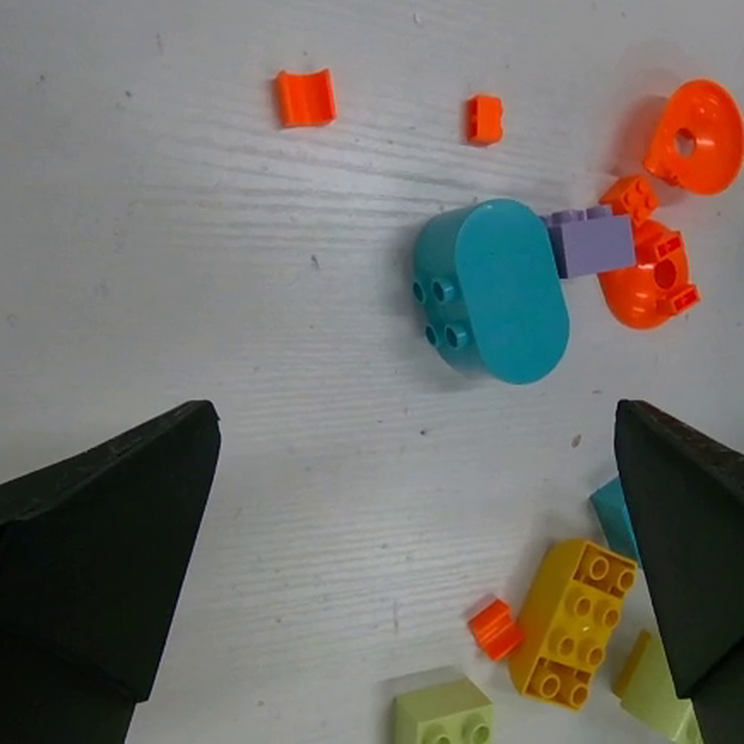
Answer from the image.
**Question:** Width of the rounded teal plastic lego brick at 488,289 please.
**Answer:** 4.6 cm

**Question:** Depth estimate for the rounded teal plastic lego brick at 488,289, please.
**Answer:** 21.9 cm

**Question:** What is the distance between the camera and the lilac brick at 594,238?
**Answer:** 23.8 cm

